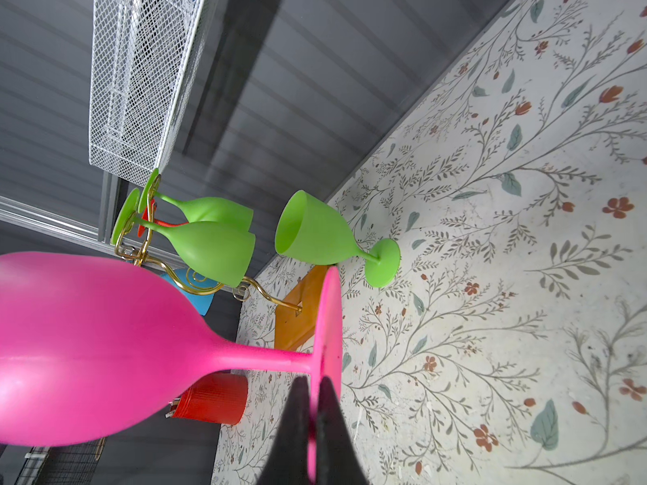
Determine the additional camera distance of the spot at pixel column 553, row 338 over the spot at pixel column 309, row 370.

120 millimeters

What is the distance between the camera and the spot at pixel column 123, row 114?

477 millimeters

I'd like the distance from the camera to the spot at pixel column 346, row 367.

420 millimeters

